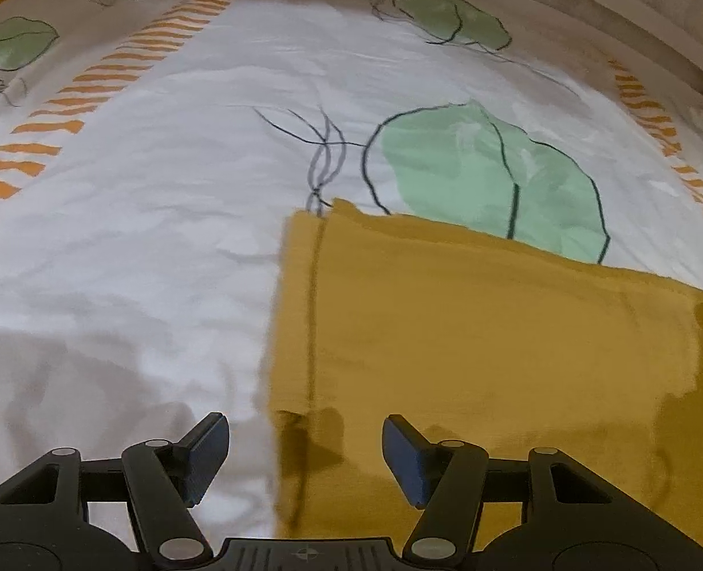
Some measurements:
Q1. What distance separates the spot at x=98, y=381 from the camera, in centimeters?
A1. Somewhere near 18 cm.

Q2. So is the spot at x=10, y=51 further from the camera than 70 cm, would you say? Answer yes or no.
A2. No

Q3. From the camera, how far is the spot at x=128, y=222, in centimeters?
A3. The depth is 25 cm.

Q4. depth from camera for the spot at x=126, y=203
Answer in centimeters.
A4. Estimated at 26 cm.

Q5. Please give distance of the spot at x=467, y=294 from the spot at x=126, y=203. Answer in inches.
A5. It comes to 9 in.

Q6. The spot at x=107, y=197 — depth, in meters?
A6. Looks like 0.26 m.

